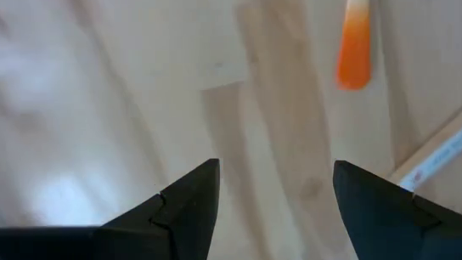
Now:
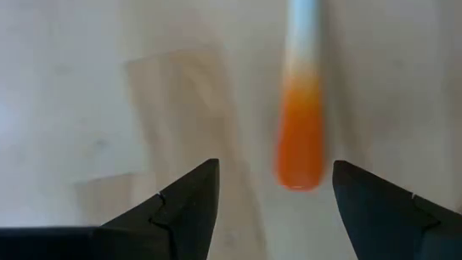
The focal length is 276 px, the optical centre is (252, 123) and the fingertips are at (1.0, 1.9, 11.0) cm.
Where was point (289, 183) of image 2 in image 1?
[346, 84]
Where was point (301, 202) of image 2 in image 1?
[355, 97]
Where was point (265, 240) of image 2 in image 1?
[328, 126]
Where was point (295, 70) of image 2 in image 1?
[352, 6]
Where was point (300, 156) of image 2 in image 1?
[355, 65]
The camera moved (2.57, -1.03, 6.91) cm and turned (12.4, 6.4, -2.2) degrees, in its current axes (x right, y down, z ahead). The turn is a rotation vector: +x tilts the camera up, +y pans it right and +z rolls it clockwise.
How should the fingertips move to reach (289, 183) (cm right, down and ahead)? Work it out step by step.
Same point in image 1: (346, 84)
Lens distortion: small
Without the rotation = (346, 84) rotated by (-12.4, -6.4, 2.2) degrees = (312, 147)
Shift in y = 147 - 183 = -36 px
Pixels from centre = 147 - 123 = 24 px
Depth = (focal length * move down - pixels from centre * move ahead) / shift = (276 * (-1.03) - 24 * 6.91) / (-36) = (-284.28 - 165.84) / (-36) = -450.12 / (-36) = 12.5 cm
Right of the camera = (x - centre x) * depth / focal length = (289 - 252) * 12.5 / 276 = 1.7 cm
Down from the camera = (y - centre y) * depth / focal length = (183 - 123) * 12.5 / 276 = 2.7 cm
From the fingertips = (right, down, depth) - fingertips = (1.7, 2.7, 12.5) - (1.0, 1.9, 11.0) = (0.7, 0.8, 1.5) cm
Between the fingers? maybe
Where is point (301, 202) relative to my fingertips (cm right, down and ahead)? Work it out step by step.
Same point in image 1: (355, 97)
Lens distortion: small
Without the rotation = (355, 97) rotated by (-12.4, -6.4, 2.2) degrees = (321, 160)
Shift in y = 160 - 202 = -42 px
Pixels from centre = 160 - 123 = 37 px
Depth = (focal length * move down - pixels from centre * move ahead) / shift = (276 * (-1.03) - 37 * 6.91) / (-42) = (-284.28 - 255.67) / (-42) = -539.95 / (-42) = 12.9 cm
Right of the camera = (x - centre x) * depth / focal length = (301 - 252) * 12.9 / 276 = 2.3 cm
Down from the camera = (y - centre y) * depth / focal length = (202 - 123) * 12.9 / 276 = 3.7 cm
From the fingertips = (right, down, depth) - fingertips = (2.3, 3.7, 12.9) - (1.0, 1.9, 11.0) = (1.3, 1.8, 1.9) cm
Between the fingers? no
